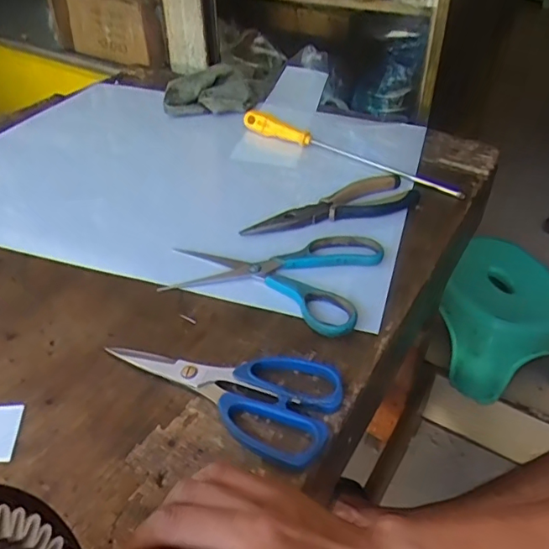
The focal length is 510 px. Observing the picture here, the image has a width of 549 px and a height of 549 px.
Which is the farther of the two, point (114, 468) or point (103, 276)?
point (103, 276)

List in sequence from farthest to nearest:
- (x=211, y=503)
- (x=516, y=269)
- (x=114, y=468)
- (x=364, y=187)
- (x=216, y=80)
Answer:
(x=516, y=269)
(x=216, y=80)
(x=364, y=187)
(x=114, y=468)
(x=211, y=503)

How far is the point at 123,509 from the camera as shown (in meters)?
0.310

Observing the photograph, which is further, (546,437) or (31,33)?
(31,33)

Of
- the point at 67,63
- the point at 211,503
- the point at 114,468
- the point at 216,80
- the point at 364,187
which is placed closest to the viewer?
the point at 211,503

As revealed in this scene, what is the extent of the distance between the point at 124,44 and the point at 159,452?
1.266 metres

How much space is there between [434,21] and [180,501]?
0.899m

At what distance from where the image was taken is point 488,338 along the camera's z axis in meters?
0.898

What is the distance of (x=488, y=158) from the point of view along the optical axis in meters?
0.638

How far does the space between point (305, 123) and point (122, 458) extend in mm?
608

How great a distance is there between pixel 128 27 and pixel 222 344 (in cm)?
116.0

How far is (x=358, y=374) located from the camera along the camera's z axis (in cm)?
38.6

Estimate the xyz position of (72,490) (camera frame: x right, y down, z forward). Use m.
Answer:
(-0.125, 0.134, 0.318)

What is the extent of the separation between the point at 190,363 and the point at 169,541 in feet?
0.507

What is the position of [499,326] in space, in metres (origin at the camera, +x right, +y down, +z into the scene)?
(0.387, 0.089, 0.884)

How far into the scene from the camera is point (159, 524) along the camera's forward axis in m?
0.246

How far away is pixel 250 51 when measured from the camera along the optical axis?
1145 mm

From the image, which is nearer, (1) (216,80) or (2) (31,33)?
(1) (216,80)

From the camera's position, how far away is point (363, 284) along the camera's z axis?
0.458 meters

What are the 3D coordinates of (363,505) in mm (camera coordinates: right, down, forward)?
(114, 294, 654)

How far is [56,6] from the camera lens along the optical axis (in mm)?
1399

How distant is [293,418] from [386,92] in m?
0.800

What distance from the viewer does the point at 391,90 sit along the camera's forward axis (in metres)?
0.977
